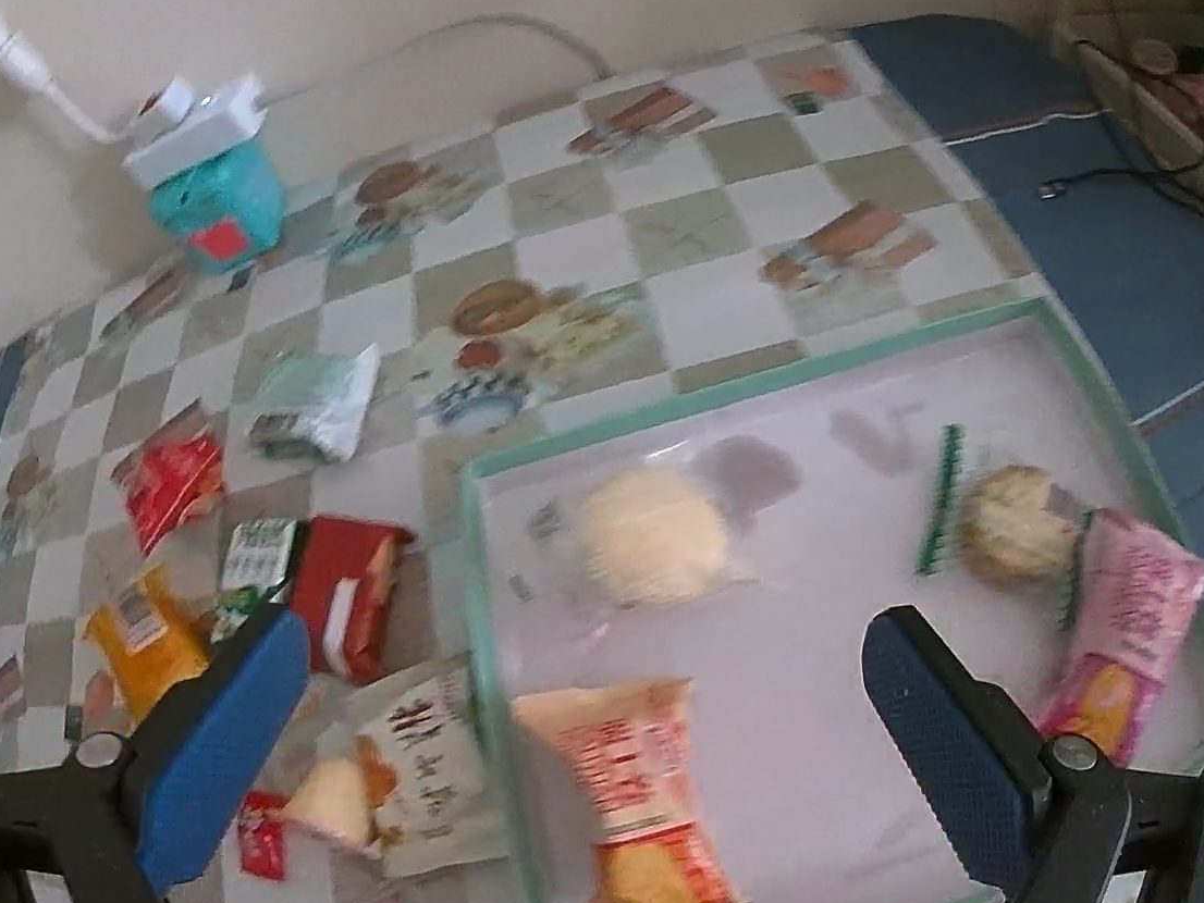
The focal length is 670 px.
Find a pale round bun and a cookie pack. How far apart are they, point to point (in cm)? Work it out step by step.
Pale round bun: at (656, 533), depth ≈ 24.0 cm
Cookie pack: at (1016, 522), depth ≈ 22.4 cm
Gap in the image plane ≈ 14.6 cm
Depth gap = 24.0 - 22.4 = 1.6 cm
Straight-line distance = sqrt(gap in the image plane^2 + depth gap^2) = sqrt(14.6^2 + 1.6^2) = 14.7 cm
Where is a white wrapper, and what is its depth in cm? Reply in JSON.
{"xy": [428, 778], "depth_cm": 23.2}
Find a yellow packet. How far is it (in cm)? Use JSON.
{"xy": [145, 642], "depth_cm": 26.6}
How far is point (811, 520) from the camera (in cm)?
27.0
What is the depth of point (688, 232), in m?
0.375
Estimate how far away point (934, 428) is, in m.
0.278
